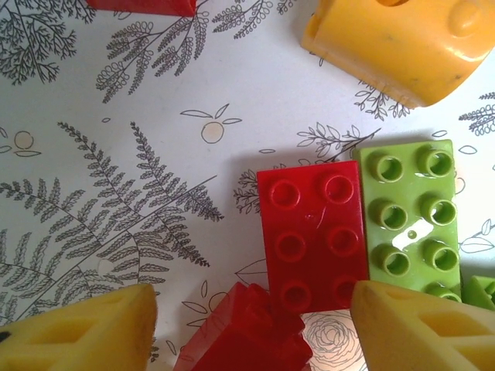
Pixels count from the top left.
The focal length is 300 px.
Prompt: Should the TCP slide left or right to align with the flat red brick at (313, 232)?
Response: right

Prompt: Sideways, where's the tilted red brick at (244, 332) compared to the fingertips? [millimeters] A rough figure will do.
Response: 4 left

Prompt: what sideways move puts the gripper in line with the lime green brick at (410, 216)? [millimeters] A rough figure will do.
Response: 53 right

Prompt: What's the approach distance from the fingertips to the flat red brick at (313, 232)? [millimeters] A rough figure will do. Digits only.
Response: 11

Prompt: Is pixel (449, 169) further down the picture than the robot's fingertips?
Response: no

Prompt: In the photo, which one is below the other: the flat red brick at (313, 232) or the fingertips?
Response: the fingertips

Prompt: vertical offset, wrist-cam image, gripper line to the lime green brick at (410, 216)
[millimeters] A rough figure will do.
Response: 18 up

